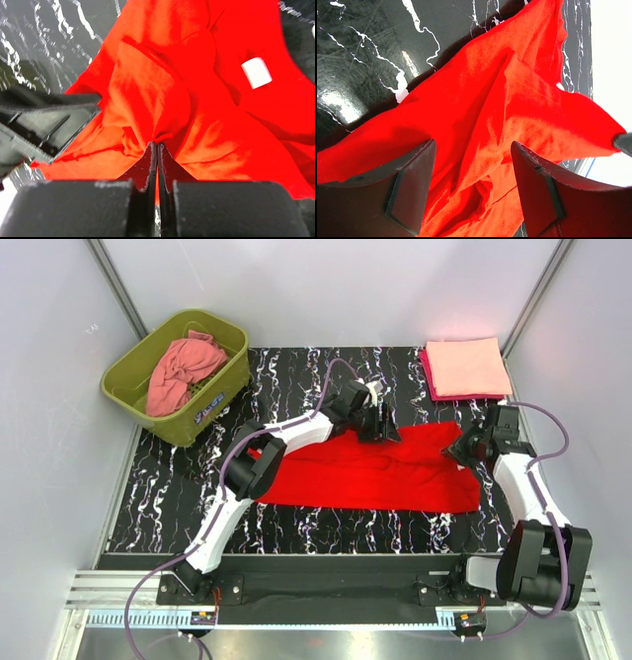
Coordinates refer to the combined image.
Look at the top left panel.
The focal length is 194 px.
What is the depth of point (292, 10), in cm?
15.5
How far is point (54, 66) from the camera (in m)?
0.348
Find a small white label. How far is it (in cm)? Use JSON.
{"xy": [256, 72], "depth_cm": 17.2}
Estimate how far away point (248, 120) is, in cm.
19.7
